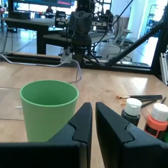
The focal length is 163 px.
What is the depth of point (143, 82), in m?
0.65
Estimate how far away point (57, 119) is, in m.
0.21
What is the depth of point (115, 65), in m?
0.78
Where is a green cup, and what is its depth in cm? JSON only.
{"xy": [49, 109], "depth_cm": 20.6}
